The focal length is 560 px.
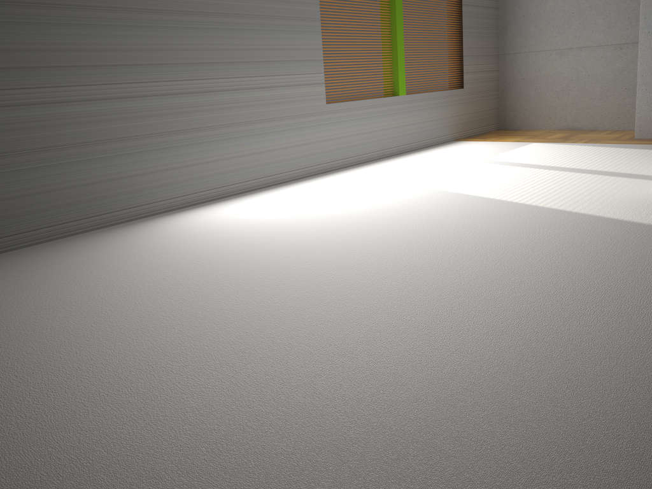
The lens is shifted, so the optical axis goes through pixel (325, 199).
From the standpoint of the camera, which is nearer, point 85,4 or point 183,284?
point 183,284

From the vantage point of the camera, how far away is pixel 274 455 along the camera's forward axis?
4.49ft

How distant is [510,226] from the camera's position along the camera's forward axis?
320cm

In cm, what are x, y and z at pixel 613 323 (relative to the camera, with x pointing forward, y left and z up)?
(193, -99, -43)

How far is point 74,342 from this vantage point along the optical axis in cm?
208

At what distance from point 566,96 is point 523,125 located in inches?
28.8

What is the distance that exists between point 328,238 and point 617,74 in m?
5.78

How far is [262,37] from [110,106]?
1526mm

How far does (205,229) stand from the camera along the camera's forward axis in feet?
11.9

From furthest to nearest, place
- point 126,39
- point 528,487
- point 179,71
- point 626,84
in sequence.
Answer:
point 626,84, point 179,71, point 126,39, point 528,487

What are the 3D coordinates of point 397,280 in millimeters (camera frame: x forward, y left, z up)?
(2486, -316, -358)

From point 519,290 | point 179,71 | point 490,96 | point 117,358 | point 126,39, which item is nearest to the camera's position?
point 117,358

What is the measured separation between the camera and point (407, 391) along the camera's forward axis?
1.61 meters

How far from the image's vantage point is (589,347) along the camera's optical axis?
178 centimetres

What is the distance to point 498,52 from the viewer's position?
819 cm

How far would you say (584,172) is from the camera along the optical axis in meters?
4.64

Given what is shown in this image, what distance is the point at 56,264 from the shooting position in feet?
10.1

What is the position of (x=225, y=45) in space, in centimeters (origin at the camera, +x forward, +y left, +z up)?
(451, 81, 123)

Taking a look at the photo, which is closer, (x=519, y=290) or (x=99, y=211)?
(x=519, y=290)

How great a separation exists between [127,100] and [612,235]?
3.16m

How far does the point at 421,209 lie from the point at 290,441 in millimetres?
2530

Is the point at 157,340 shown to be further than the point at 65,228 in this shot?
No

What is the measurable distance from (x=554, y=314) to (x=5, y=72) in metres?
3.23
